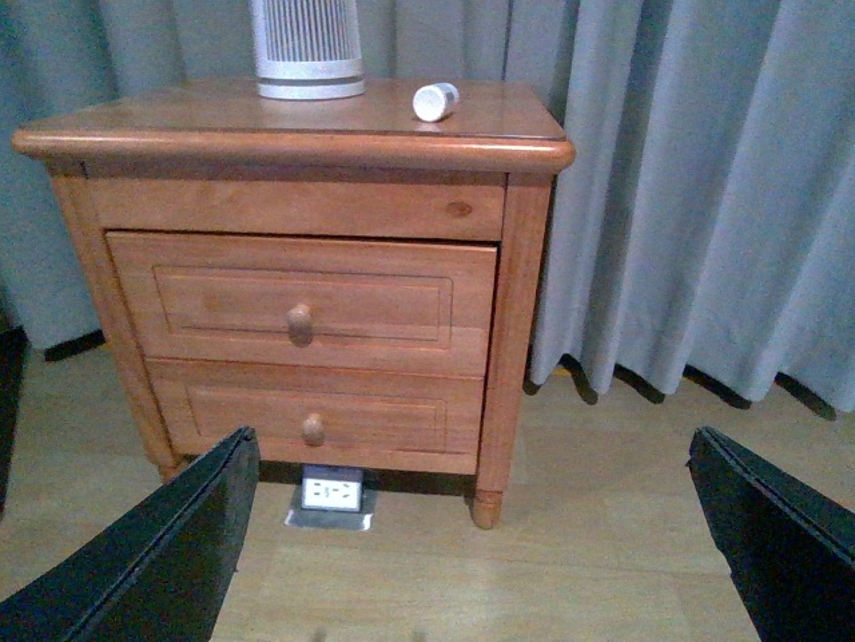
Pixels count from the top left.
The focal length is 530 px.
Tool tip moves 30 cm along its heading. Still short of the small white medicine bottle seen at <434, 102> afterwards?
yes
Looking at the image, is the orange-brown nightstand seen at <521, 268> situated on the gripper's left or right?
right
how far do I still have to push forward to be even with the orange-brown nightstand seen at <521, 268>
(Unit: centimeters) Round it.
approximately 37 cm
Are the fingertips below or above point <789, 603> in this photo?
above
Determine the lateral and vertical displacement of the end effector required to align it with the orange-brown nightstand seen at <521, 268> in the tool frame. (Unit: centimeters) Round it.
right 8 cm, down 13 cm
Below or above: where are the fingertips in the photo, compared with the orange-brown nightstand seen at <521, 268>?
below
